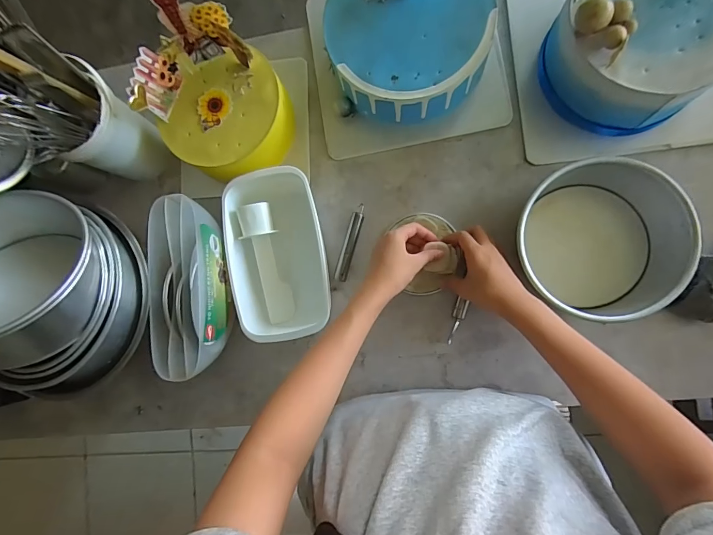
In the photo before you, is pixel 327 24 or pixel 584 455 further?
pixel 327 24

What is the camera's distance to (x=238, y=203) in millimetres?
530

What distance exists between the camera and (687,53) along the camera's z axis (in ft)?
1.351

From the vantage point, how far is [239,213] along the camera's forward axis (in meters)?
0.527

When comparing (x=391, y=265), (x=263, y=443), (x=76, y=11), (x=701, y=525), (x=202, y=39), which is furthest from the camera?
(x=76, y=11)

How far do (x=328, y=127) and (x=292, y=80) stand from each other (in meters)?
0.090

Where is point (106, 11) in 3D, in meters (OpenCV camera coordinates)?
(-0.942, -0.965, 1.431)

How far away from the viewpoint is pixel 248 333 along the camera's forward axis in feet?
1.667

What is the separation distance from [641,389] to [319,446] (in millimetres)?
292

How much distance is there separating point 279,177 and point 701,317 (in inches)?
22.22

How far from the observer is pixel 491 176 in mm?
533

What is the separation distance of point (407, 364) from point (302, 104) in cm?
42.0

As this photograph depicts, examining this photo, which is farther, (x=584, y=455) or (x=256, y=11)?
(x=256, y=11)

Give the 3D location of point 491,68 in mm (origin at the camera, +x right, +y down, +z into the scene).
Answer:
(193, -284, 541)

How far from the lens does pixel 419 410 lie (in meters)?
0.334

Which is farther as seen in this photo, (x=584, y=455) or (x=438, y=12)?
(x=438, y=12)

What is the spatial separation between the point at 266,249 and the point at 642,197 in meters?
0.487

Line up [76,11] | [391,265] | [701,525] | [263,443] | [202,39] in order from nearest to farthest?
[701,525] < [263,443] < [391,265] < [202,39] < [76,11]

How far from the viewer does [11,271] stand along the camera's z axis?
19.52 inches

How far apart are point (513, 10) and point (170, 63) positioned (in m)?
0.484

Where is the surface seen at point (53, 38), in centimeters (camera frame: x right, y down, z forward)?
(-109.0, -82.4, 136.4)

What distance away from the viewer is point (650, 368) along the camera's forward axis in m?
0.480

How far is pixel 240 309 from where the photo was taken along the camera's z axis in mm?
517
